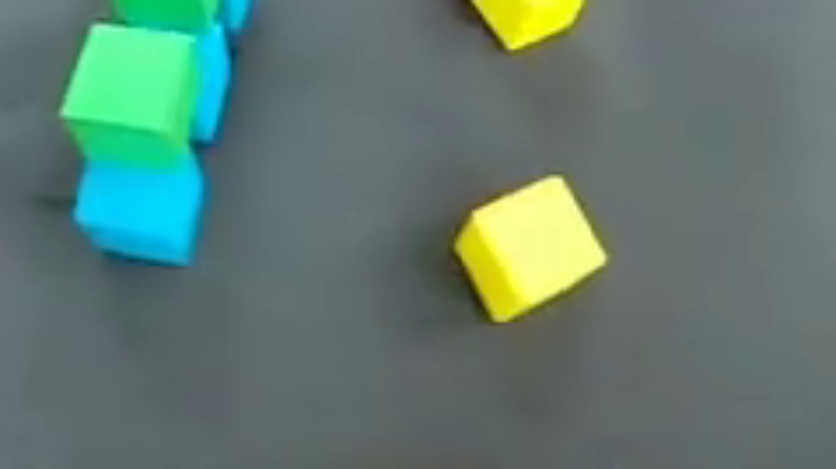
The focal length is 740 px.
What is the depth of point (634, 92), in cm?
26.1
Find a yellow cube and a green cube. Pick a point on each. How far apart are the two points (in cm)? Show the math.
Yellow cube: pixel (529, 246), depth ≈ 20.9 cm
Green cube: pixel (127, 106), depth ≈ 18.9 cm
Gap in the image plane ≈ 11.8 cm
Depth gap = 20.9 − 18.9 = 2.0 cm
Straight-line distance = √(gap in the image plane² + depth gap²) = √(11.8² + 2.0²) = 12.0 cm
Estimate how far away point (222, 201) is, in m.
0.245
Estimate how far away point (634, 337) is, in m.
0.230
